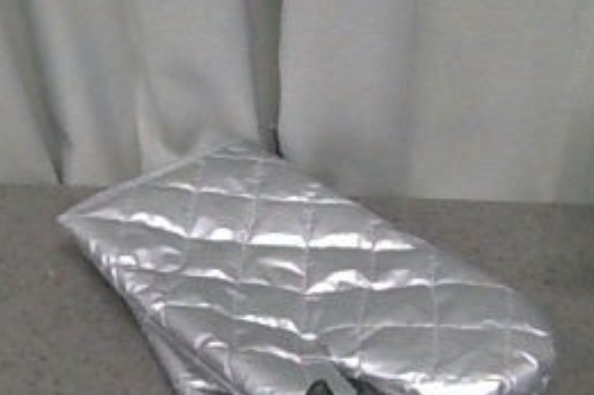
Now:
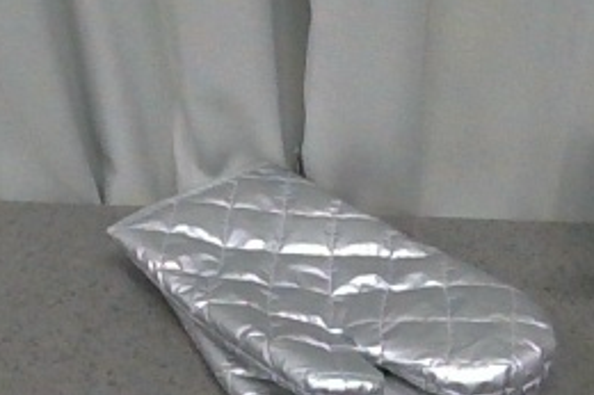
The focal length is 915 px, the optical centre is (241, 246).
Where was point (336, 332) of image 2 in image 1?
[310, 338]
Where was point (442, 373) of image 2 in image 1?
[426, 390]
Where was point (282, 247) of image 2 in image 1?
[252, 238]
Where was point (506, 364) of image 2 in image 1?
[498, 380]
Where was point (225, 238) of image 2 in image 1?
[188, 227]
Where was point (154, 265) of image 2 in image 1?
[107, 260]
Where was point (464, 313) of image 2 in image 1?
[453, 319]
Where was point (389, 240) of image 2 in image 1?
[371, 230]
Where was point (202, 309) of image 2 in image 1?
[158, 312]
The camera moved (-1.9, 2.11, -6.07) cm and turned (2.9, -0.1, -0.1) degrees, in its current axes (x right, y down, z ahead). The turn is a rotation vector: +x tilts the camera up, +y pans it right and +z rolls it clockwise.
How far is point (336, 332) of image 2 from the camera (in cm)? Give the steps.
In image 1: (310, 338)
Lens distortion: small
Corrected for the turn = (310, 338) rotated by (-2.9, 0.1, 0.1) degrees = (312, 385)
Parallax in y = 385 - 332 = 53 px
Pixels from centre = 385 - 246 = 139 px
Depth = (focal length * move down - pixels from centre * move ahead) / parallax = (915 * 2.11 - 139 * (-6.07)) / 53 = (1930.65 - (-843.73)) / 53 = 2774.38 / 53 = 52.3 cm
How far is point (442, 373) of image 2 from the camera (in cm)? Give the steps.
In image 1: (426, 390)
Lens distortion: small
Corrected for the turn = (426, 390) rotated by (-2.9, 0.1, 0.1) degrees = (429, 438)
Parallax in y = 438 - 373 = 65 px
Pixels from centre = 438 - 246 = 192 px
Depth = (focal length * move down - pixels from centre * move ahead) / parallax = (915 * 2.11 - 192 * (-6.07)) / 65 = (1930.65 - (-1165.44)) / 65 = 3096.09 / 65 = 47.6 cm
